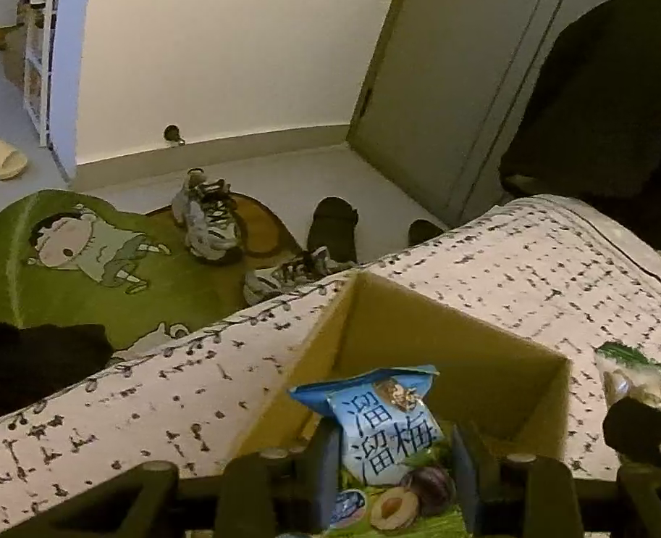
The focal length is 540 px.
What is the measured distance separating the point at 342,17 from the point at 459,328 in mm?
1386

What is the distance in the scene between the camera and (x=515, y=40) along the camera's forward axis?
51.07 inches

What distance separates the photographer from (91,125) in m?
1.208

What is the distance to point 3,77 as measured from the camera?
1.640 meters

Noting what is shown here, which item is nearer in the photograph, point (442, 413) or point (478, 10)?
point (442, 413)

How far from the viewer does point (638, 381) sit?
0.571ft

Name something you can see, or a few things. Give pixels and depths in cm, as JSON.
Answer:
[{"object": "open cardboard box", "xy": [540, 397], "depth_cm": 34.6}, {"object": "patterned bedspread", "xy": [551, 270], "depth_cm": 58.6}, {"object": "blue plum-candy packet", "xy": [389, 449], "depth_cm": 13.8}, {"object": "green rug", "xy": [66, 263], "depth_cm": 106.8}]

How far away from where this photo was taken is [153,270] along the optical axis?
1.119 m

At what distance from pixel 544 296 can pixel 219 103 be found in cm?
113.9

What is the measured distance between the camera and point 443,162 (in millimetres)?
1575

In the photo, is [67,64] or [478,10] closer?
[67,64]

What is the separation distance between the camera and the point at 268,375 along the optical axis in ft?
1.280

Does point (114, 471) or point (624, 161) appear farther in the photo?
point (624, 161)

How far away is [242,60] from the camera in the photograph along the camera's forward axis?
1.378m

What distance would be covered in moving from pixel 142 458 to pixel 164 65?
1154mm

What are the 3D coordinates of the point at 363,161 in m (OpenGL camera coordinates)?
(0.104, 0.359, -1.775)

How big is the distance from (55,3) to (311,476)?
1481 mm

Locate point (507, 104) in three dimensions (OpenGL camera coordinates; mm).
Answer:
(471, 456, -1366)
